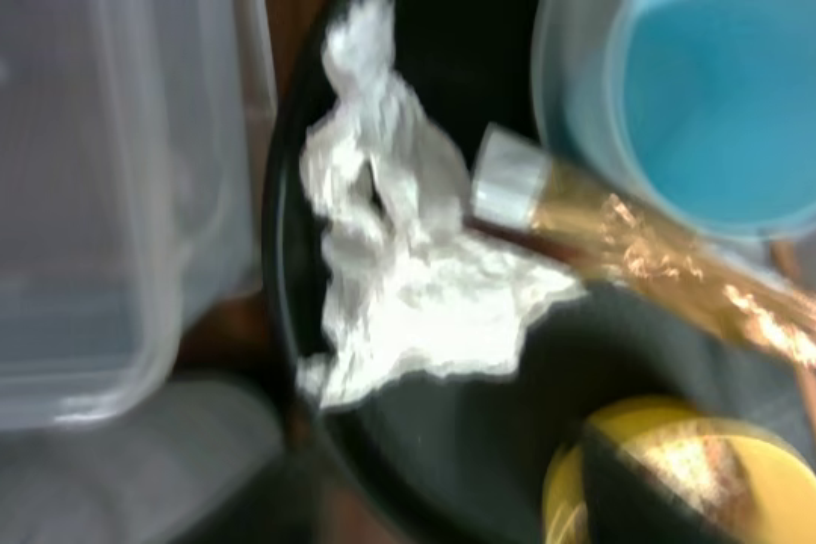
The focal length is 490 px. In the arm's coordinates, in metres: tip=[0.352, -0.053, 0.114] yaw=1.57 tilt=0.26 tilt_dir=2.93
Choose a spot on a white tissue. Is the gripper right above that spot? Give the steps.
White tissue: pixel (440, 293)
Going straight down, the gripper lands at: (440, 308)
Error right in the image ≈ -0.001 m
Error up in the image ≈ 0.006 m
Image right, in the arm's axes = (cos(yaw), sin(yaw)) = (cos(1.57), sin(1.57)) = (0.001, 1.000)
Image up, in the arm's axes = (-sin(yaw), cos(yaw)) = (-1.000, 0.001)
Move = error right × image right + error up × image up = -0.001 × (0.001, 1.000) + 0.006 × (-1.000, 0.001) = (-0.006, -0.001) m
Goal = tip + move = (0.352, -0.053) + (-0.006, -0.001) = (0.346, -0.054) m
Distance to move = √((-0.006)² + (-0.001)²) = 0.006 m
Lined up (within 0.02 m)? 0.006 < 0.02, so yes
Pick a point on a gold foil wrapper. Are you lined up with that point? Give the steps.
Gold foil wrapper: pixel (638, 250)
Going straight down, the gripper lands at: (440, 308)
Error right in the image ≈ 0.067 m
Error up in the image ≈ 0.026 m
Image right, in the arm's axes = (cos(yaw), sin(yaw)) = (cos(1.57), sin(1.57)) = (0.001, 1.000)
Image up, in the arm's axes = (-sin(yaw), cos(yaw)) = (-1.000, 0.001)
Move = error right × image right + error up × image up = 0.067 × (0.001, 1.000) + 0.026 × (-1.000, 0.001) = (-0.026, 0.067) m
Goal = tip + move = (0.352, -0.053) + (-0.026, 0.067) = (0.326, 0.014) m
Distance to move = √((-0.026)² + 0.067²) = 0.072 m
Lined up (within 0.02 m)? 0.072 ≥ 0.02, so no
